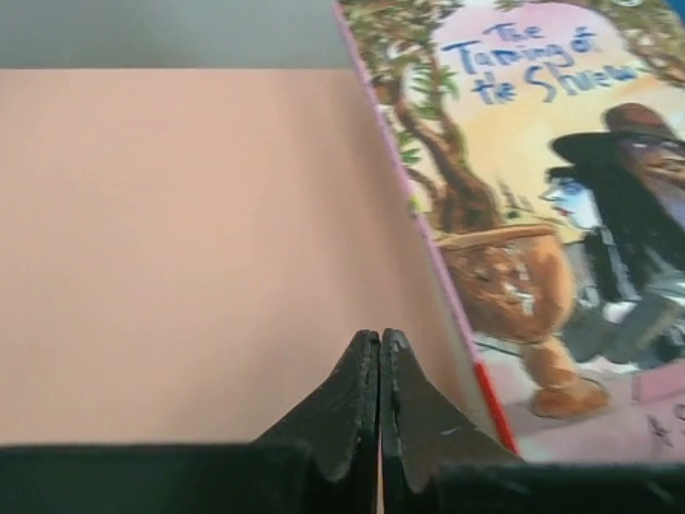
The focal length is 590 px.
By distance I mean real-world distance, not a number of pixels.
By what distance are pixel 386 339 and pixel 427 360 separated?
0.164 feet

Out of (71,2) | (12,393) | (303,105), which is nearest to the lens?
(12,393)

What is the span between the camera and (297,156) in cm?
23.9

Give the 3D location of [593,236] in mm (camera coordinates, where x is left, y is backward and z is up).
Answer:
(-71, -163, 6)

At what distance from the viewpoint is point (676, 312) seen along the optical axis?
0.15 m

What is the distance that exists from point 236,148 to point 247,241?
0.05 m

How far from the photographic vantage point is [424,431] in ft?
0.27

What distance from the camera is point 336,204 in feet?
0.73

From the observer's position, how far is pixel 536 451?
127 mm

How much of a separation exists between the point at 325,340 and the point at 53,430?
0.259 ft

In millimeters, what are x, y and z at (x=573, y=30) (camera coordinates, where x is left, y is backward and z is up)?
(-88, -221, 86)

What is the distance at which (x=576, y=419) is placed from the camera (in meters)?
0.13

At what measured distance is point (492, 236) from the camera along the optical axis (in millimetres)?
163

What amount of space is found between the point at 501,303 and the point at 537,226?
0.03m

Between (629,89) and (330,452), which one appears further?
(629,89)

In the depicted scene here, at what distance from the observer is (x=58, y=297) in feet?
0.61

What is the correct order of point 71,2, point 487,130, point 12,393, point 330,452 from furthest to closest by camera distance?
point 71,2 > point 487,130 > point 12,393 > point 330,452

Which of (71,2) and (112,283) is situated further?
(71,2)

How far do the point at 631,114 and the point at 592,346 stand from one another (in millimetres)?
95

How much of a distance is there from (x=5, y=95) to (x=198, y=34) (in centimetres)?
13.5

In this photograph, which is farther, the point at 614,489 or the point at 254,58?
the point at 254,58

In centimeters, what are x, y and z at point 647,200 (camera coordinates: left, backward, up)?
(-9.2, -17.2, 1.7)

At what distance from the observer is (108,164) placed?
8.88 inches
